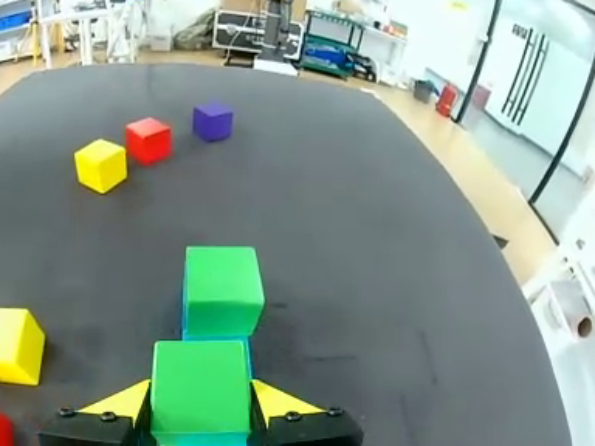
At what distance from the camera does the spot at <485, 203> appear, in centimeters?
About 228.7 cm from the camera.
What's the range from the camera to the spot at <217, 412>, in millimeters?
Approximately 76 mm.
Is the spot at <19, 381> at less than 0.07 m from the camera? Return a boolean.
False
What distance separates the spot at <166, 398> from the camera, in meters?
Roughly 0.075 m.
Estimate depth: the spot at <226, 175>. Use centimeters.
Depth: 27.7 cm.
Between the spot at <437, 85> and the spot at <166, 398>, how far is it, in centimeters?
502.7 cm
